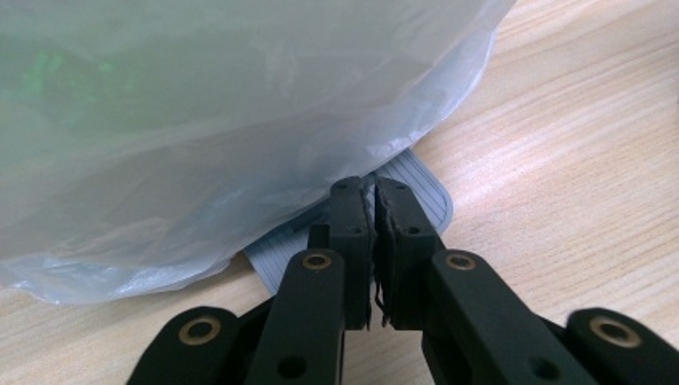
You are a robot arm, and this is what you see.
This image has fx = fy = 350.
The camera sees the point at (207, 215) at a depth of seventy-eight millimetres.
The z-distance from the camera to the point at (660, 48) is one hundred sixty-eight millimetres.
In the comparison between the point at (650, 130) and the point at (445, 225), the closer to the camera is the point at (445, 225).
